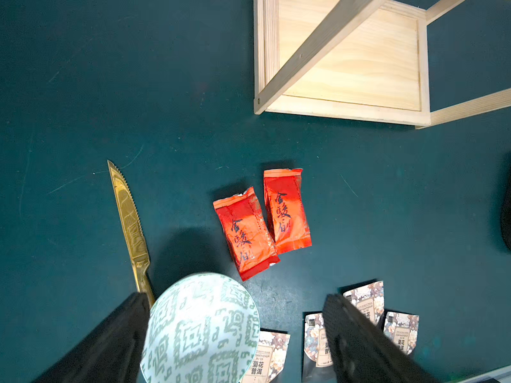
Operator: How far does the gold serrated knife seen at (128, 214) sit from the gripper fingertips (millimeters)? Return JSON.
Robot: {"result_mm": 195}
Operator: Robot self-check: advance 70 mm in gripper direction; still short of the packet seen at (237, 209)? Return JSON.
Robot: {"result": true}
